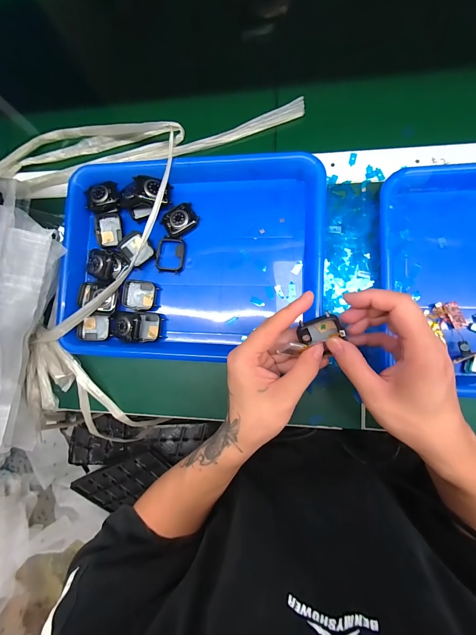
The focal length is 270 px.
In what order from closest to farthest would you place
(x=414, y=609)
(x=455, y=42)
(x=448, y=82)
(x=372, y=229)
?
(x=414, y=609), (x=372, y=229), (x=455, y=42), (x=448, y=82)

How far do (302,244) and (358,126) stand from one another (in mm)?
1319

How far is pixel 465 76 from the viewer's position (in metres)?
0.98

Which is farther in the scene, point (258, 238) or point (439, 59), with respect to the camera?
point (439, 59)

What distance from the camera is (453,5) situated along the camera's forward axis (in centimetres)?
85.3

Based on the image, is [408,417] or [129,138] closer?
[408,417]

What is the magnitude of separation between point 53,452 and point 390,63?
6.856ft

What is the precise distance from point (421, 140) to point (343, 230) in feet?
4.32

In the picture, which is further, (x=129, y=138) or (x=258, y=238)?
(x=129, y=138)

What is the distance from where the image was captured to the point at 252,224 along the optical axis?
34.1 cm

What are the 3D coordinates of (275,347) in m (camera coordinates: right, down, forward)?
(0.034, 0.028, 0.246)

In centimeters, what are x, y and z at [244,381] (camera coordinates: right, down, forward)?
(0.6, 5.5, 22.9)

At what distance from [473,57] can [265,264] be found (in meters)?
1.30

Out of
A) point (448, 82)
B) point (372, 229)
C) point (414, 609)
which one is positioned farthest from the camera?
point (448, 82)

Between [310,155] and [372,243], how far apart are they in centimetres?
12.7

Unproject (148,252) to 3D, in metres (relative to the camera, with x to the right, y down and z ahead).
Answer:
(-0.120, -0.086, 0.356)

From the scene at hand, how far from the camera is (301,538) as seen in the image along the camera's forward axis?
0.792 ft

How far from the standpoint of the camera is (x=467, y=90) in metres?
1.00

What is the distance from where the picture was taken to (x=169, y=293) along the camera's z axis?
352 mm

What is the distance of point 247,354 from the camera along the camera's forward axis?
22.6 centimetres

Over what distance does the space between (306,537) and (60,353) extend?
0.35 m

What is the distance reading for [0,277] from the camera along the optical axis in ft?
0.95

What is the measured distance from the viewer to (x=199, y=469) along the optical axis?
0.27m
